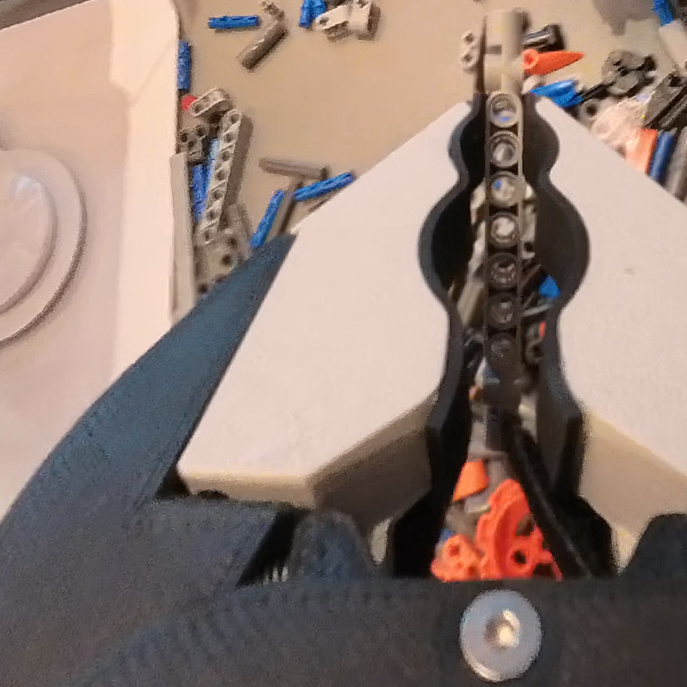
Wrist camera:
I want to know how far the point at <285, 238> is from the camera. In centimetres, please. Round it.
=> Depth: 10 centimetres.
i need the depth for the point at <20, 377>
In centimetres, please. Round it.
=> Maybe 32 centimetres.
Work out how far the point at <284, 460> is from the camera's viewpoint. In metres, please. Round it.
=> Somewhere near 0.07 metres.
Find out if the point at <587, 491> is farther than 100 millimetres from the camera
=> No.
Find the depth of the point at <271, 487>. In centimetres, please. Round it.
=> The camera is 7 centimetres from the point at <271, 487>.
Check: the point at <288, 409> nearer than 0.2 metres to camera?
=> Yes.
